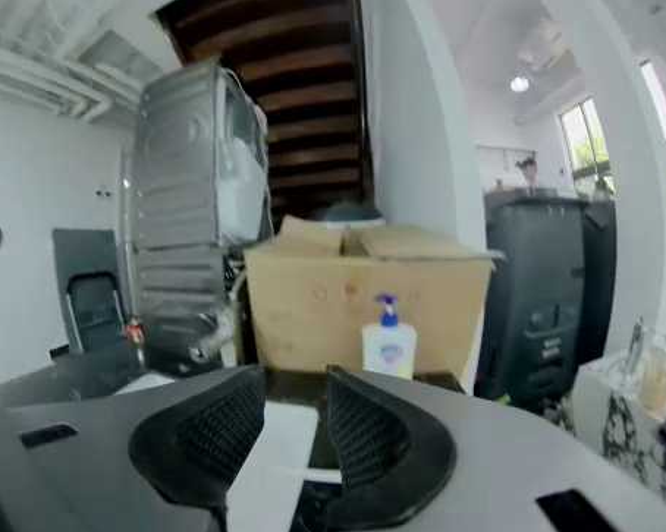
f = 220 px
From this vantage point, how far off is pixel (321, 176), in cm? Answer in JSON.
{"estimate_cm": 216.2}
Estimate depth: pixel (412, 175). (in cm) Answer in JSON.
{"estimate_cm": 99.2}
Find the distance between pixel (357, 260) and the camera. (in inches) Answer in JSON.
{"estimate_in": 16.6}
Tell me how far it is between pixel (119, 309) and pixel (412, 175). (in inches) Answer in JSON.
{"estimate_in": 100.4}
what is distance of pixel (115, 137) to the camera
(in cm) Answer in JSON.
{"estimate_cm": 143.0}
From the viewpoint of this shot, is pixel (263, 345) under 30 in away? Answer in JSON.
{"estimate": true}
